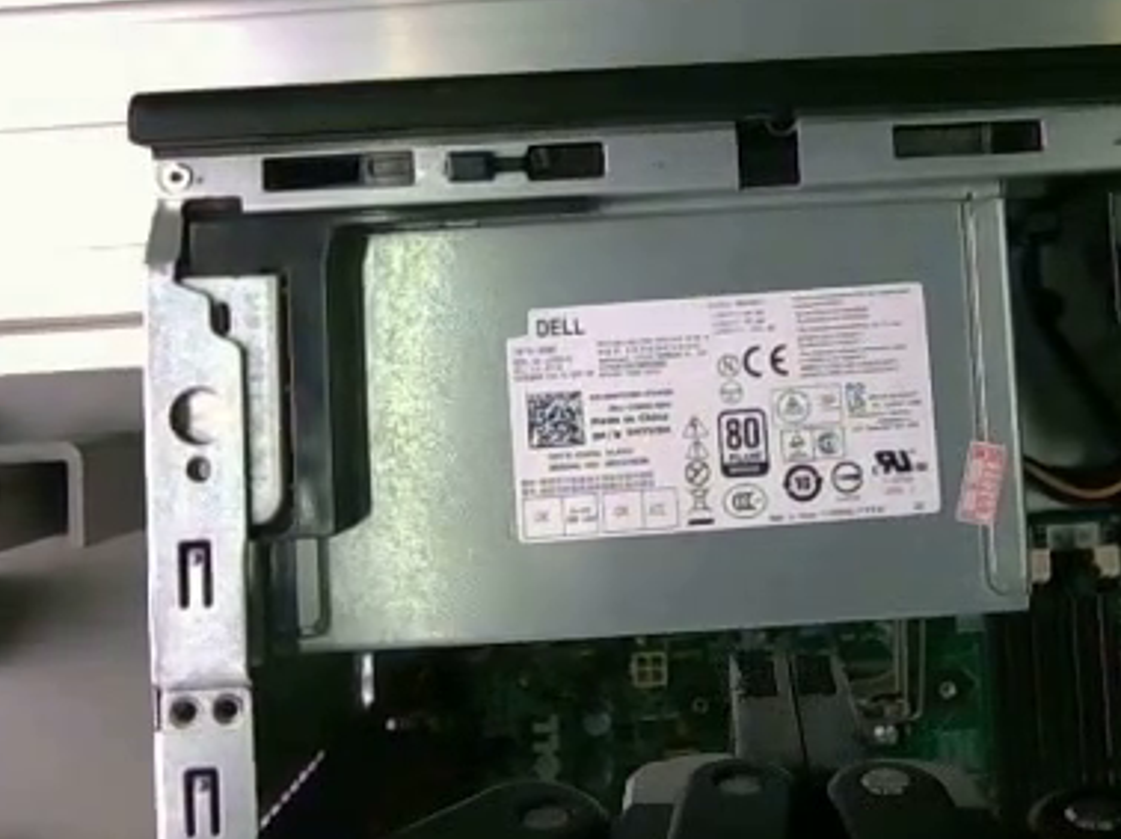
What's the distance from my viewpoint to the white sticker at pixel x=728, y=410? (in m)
0.215 m
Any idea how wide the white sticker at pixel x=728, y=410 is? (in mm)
43 mm
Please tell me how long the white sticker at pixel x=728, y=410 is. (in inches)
3.0 in
